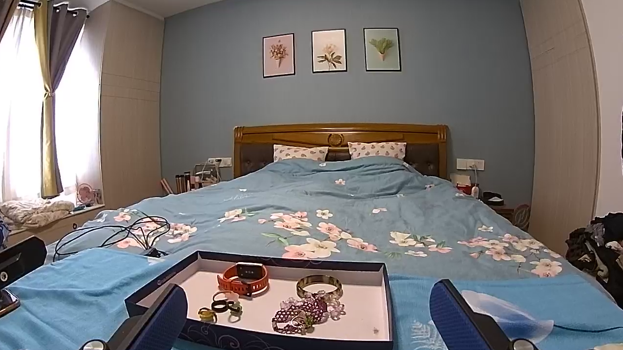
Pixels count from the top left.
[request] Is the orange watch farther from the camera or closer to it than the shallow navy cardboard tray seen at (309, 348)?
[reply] farther
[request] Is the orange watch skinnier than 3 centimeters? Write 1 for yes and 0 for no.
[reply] 0
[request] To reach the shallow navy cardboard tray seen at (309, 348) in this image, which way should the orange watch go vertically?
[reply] down
